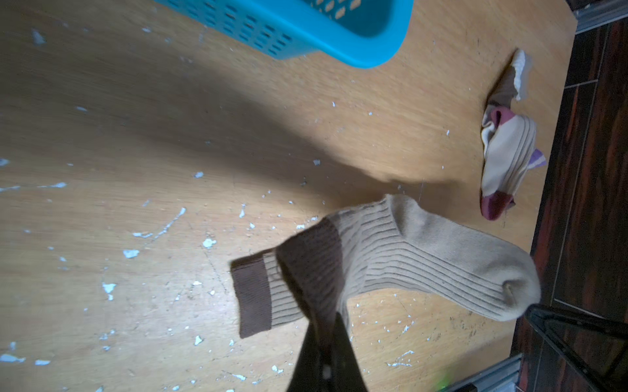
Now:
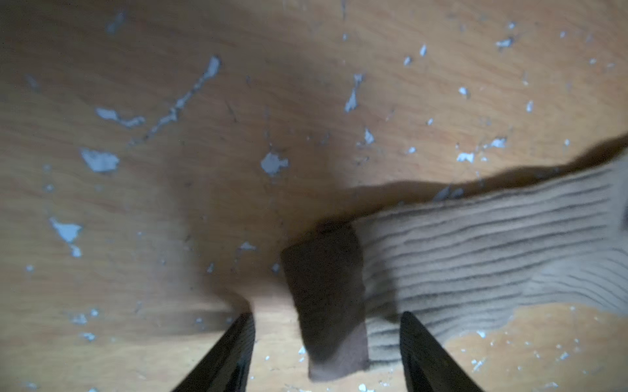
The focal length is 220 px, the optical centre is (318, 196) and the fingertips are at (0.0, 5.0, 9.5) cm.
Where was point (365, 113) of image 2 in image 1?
[249, 217]
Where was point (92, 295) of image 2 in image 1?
[113, 321]
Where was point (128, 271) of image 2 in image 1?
[135, 304]
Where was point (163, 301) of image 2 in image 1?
[151, 320]
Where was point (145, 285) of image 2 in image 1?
[142, 311]
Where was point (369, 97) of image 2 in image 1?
[249, 211]
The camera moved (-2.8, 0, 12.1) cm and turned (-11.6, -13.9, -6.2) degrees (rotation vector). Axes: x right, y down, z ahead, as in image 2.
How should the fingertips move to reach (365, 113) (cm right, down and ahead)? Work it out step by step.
Match in image 1: (249, 217)
Lens distortion: small
With the camera's turn undone = (249, 217) rotated by (11.6, 13.9, 6.2) degrees = (305, 168)
Disparity in x = 305 − 365 = -60 px
Pixels from centre = 305 − 318 = -13 px
Depth = (focal length × move right − pixels from centre × move ahead) ÷ disparity = (220 × (-2.8) − (-13) × 12.1) ÷ (-60) = (-616 − (-157.3)) ÷ (-60) = -458.7 ÷ (-60) = 7.6 cm
Right of the camera ≈ 1.6 cm
Down from the camera ≈ -2.7 cm
From the fingertips = (right, down, depth) − fingertips = (1.6, -2.7, 7.6) − (0.0, 5.0, 9.5) = (1.6, -7.7, -1.9) cm
Between the fingers? no
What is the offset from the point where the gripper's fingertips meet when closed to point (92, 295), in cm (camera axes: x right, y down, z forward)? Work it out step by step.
Match in image 1: (113, 321)
Lens distortion: small
With the camera's turn undone = (113, 321) rotated by (11.6, 13.9, 6.2) degrees = (198, 238)
Disparity in x = 198 − 92 = 106 px
Pixels from centre = 198 − 318 = -120 px
Depth = (focal length × move right − pixels from centre × move ahead) ÷ disparity = (220 × (-2.8) − (-120) × 12.1) ÷ 106 = (-616 − (-1452)) ÷ 106 = 836 ÷ 106 = 7.9 cm
Right of the camera ≈ -8.1 cm
Down from the camera ≈ 3.3 cm
From the fingertips = (right, down, depth) − fingertips = (-8.1, 3.3, 7.9) − (0.0, 5.0, 9.5) = (-8.1, -1.7, -1.6) cm
Between the fingers? no
